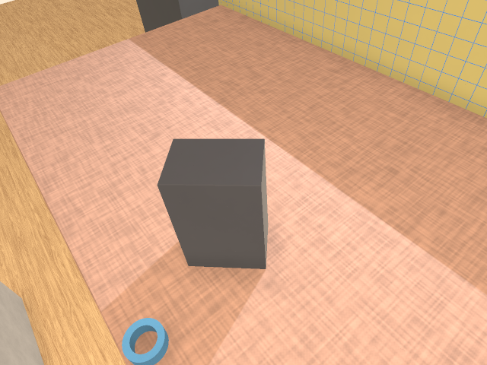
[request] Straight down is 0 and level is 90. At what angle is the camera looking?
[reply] 43°.
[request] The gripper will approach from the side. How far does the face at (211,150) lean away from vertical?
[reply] 90°.
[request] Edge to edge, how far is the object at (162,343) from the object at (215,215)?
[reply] 8 cm.
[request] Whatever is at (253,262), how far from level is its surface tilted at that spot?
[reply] 90°.
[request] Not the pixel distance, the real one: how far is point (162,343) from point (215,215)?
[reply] 16 cm.
